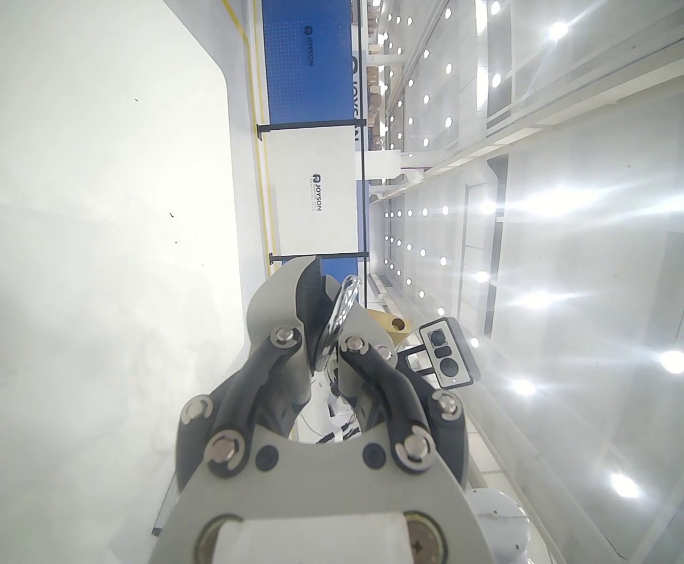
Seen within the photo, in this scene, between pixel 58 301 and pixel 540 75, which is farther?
pixel 540 75

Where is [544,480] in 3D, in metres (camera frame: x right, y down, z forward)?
(3.739, 3.492, 4.109)

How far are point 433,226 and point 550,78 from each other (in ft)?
13.12

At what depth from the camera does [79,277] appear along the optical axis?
0.21 metres

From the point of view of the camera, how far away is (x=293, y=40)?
241.1 cm

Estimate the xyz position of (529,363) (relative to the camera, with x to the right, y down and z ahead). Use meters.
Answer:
(3.623, 1.496, 4.519)

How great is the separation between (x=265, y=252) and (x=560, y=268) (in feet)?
15.19

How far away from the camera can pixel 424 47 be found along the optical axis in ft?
21.29

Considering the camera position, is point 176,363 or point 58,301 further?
point 176,363

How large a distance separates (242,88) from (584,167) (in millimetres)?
4826

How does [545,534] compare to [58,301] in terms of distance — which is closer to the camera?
[58,301]

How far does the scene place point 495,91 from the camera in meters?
4.85

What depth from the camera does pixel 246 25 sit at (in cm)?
234.3

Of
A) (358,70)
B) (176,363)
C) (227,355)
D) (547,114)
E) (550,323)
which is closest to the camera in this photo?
(176,363)

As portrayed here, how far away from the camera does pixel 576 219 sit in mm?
3740

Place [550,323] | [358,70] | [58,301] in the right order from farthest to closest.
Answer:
[550,323] → [358,70] → [58,301]

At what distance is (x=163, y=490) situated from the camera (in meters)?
0.32

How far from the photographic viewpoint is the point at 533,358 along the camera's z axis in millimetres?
4444

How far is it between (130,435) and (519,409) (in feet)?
20.56

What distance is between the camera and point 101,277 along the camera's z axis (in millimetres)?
234

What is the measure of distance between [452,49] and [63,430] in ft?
27.11

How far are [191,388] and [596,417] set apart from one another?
538.6cm

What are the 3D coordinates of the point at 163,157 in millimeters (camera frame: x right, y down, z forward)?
(-219, -162, 321)
